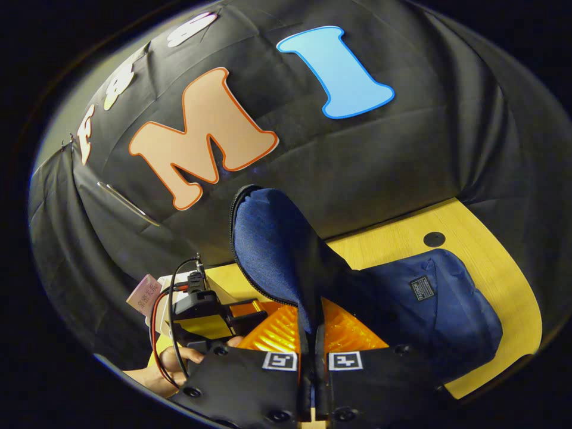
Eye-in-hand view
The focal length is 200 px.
Q1. What distance is the point at (302, 185) from the camera at?
A1. About 44.1 centimeters

Q2. Which of the two, the point at (196, 239) or the point at (163, 167), is further from the camera?
A2. The point at (196, 239)

Q3. If I'm looking through this camera, how far away is the point at (224, 278)?
A3. About 66.8 centimeters

Q4. distance camera the point at (387, 211)
A4. About 44.6 centimeters

Q5. How long would a straight line from the point at (424, 167) to the point at (183, 237) be?
A5. About 79.9 centimeters

Q6. From where this photo was taken, how far away is the point at (183, 237)?
A6. About 63.8 centimeters

